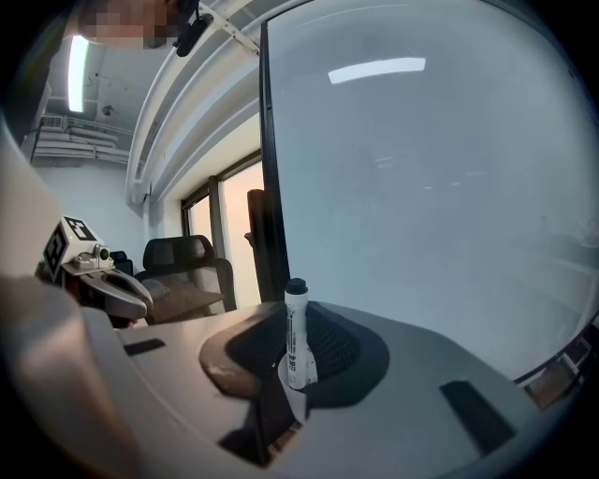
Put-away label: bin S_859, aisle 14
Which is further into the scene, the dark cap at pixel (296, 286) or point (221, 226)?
point (221, 226)

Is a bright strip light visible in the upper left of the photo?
Yes, it is.

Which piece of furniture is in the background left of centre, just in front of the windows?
It is a black office chair.

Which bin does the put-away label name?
The label names bin S_859.

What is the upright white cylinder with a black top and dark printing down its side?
A marker pen

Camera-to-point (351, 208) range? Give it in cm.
11.6

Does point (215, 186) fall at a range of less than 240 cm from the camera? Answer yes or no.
Yes.

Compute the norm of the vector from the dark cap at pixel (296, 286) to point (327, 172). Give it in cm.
10.2

